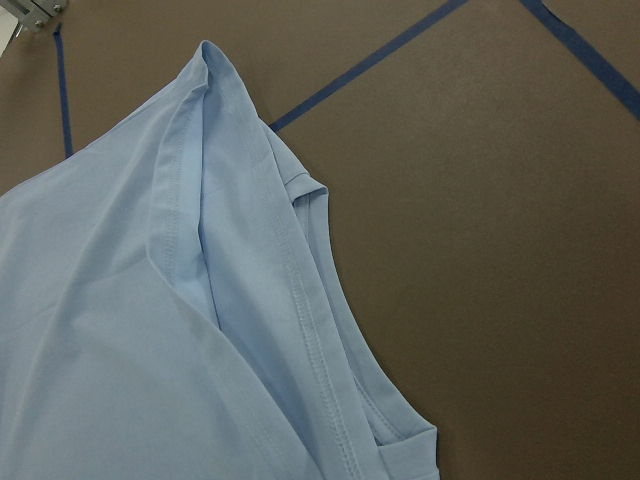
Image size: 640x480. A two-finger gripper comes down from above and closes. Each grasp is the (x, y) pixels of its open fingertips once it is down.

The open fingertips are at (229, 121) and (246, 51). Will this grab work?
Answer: No

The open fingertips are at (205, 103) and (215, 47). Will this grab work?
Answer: Yes

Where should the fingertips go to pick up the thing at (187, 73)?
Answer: [[201, 108], [217, 43]]

